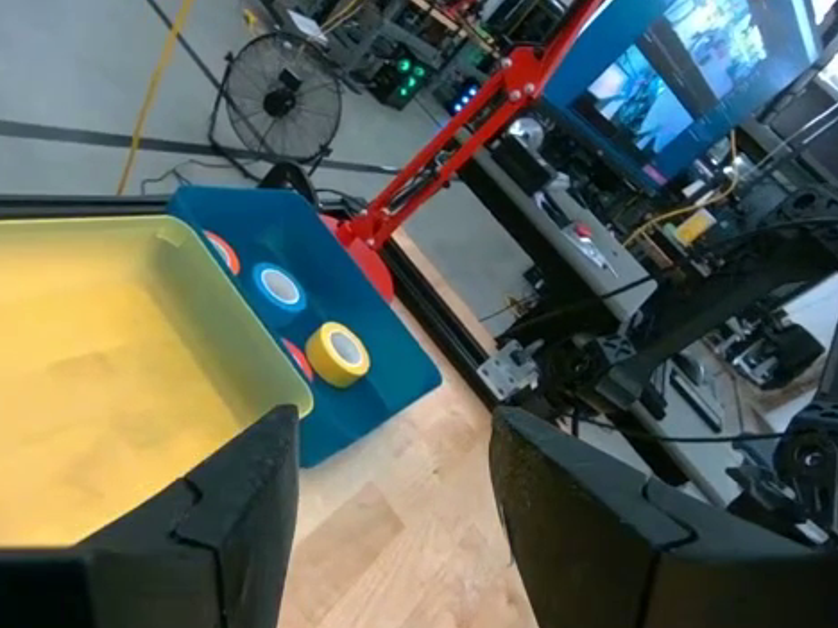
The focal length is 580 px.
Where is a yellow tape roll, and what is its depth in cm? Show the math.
Position in the image: (335, 349)
Endpoints: (314, 333), (359, 377)
Size in the image = sqrt((359 - 314)^2 + (377 - 333)^2) = 63 px
Physical size ≈ 5.9 cm
Depth = focal length * physical size / size in the image = 580 * 5.9 / 63 = 54.3 cm
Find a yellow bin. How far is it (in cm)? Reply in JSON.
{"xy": [20, 362], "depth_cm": 35.8}
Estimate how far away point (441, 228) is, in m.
3.459
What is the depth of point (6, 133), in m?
1.797
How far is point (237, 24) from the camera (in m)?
3.862
